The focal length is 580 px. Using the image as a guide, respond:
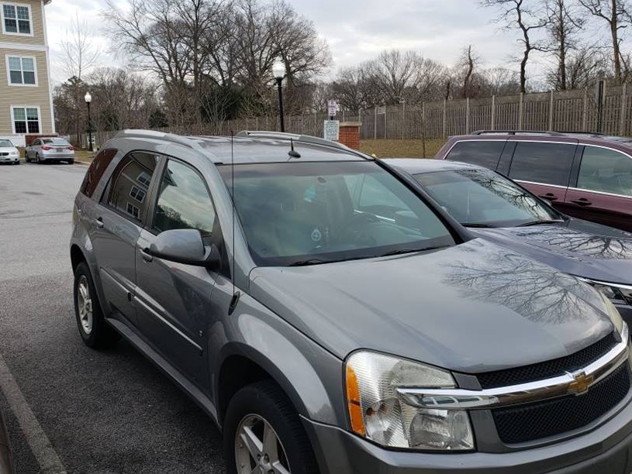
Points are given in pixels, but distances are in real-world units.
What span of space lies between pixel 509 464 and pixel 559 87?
4994 centimetres

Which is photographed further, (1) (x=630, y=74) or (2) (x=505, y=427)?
(1) (x=630, y=74)

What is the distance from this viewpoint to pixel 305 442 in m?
2.22

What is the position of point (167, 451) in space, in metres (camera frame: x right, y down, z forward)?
(-0.85, 1.23, 3.32)

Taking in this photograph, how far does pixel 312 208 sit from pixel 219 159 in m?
0.62

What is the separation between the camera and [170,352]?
11.2ft

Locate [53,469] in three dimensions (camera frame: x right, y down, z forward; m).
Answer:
(-1.43, 1.26, 3.15)

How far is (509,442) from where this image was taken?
2.08 metres

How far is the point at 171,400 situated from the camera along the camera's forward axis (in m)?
3.95

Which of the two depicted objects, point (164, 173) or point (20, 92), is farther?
point (20, 92)

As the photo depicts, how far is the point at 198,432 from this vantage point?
11.6 ft

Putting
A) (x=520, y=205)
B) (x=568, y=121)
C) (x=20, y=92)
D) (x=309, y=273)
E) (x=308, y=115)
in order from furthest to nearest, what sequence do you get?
(x=20, y=92), (x=308, y=115), (x=568, y=121), (x=520, y=205), (x=309, y=273)

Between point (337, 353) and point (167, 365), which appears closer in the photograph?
point (337, 353)

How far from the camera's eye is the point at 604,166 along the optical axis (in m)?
6.67

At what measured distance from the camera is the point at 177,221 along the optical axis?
3.46 meters

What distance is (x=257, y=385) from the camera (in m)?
2.50

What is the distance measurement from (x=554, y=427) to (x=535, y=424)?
9 centimetres

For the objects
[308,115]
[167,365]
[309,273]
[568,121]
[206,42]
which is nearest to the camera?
[309,273]

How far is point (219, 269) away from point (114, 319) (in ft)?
5.94

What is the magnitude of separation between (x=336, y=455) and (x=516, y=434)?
0.66 metres

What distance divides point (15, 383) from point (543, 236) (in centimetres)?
432

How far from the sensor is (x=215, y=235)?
3.03 metres

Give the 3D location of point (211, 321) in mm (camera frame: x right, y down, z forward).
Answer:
(-517, 415, 2860)
